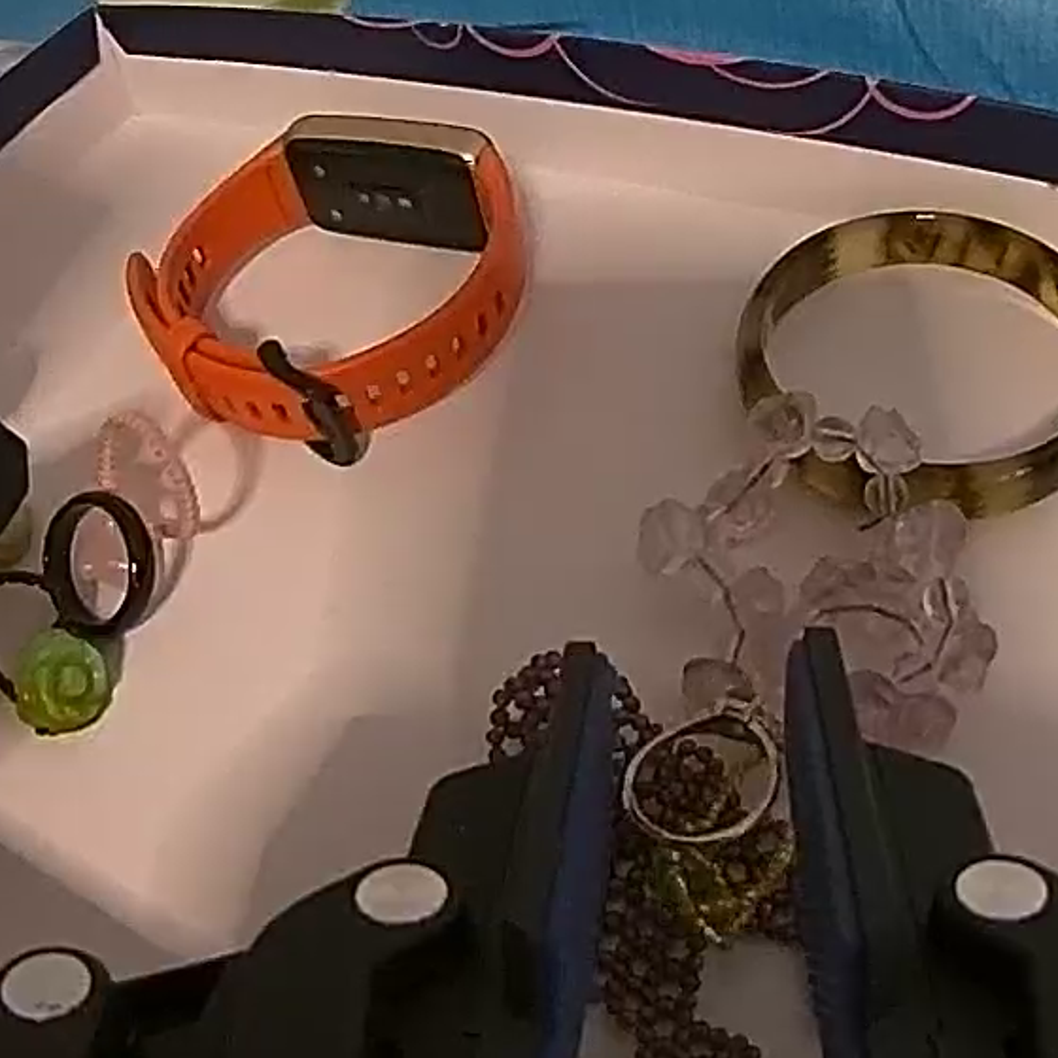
Question: gripper aperture needed for the orange watch at pixel column 384, row 180? Reply in plain English.
Answer: 66 millimeters, roughly.

Question: Tell me the distance between the camera and the orange watch at pixel column 384, row 180. Reply in plain English.
Answer: Around 201 millimeters.

Question: Let me know the depth of the small green-yellow pendant at pixel column 59, row 682. Reply in plain English.
Answer: Roughly 144 millimeters.

